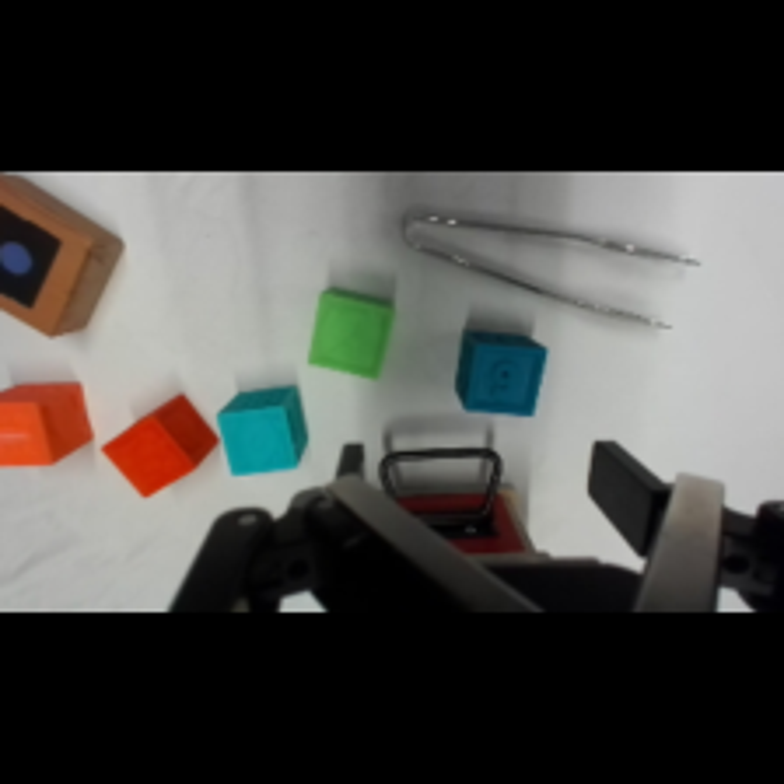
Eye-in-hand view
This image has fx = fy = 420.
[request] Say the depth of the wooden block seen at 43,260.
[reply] The distance from the camera to the wooden block seen at 43,260 is 31.0 centimetres.
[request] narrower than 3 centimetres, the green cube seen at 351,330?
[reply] no
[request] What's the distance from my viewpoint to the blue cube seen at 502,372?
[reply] The blue cube seen at 502,372 sits 32.6 centimetres from the camera.
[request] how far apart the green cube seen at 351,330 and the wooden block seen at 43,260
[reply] The Euclidean distance from the green cube seen at 351,330 to the wooden block seen at 43,260 measures 23.0 centimetres.
